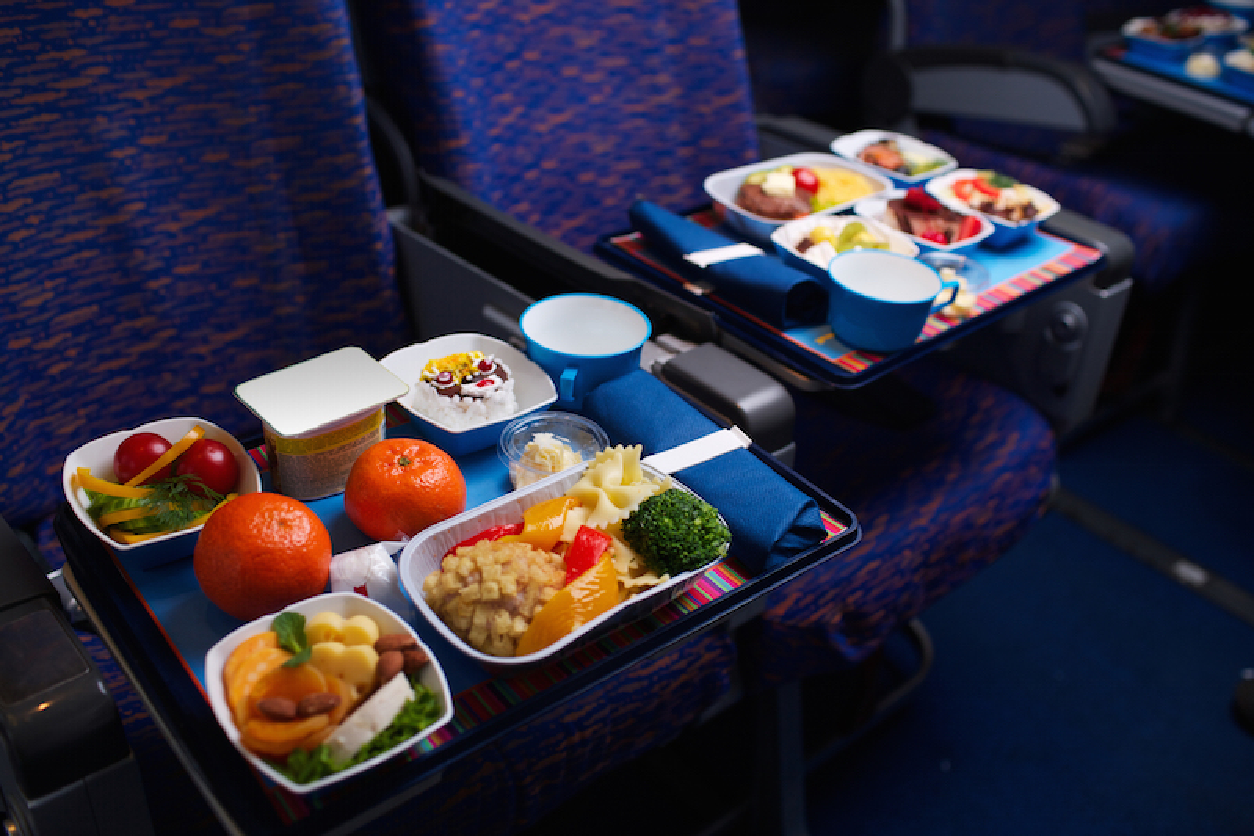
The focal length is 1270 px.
> Which is the more faraway one, the fruit salad bowl located at (254, 662) or the pasta salad container located at (511, 513)? Answer in a sentence.
The pasta salad container is further.
> Which is the more faraway one, the blue folded napkin located at (721, 477) or the mandarin orange located at (262, 554)? Answer in a sentence.
The blue folded napkin is further.
> Which is the more faraway one, the white plastic container lid located at (320, 392) or the blue cup located at (883, 298)? Answer in a sentence.
The blue cup is further.
> Which is the more faraway one, the spot at pixel (424, 523) or the spot at pixel (565, 10)? Answer in a sentence.
The spot at pixel (565, 10) is further.
> What distance separates the spot at pixel (878, 477) from the camera in metres? Tell me briefly.
About 1.012 m.
> What's the camera depth reading for the spot at pixel (430, 13) in metres? Tell me briefly.
Somewhere near 0.992 m.
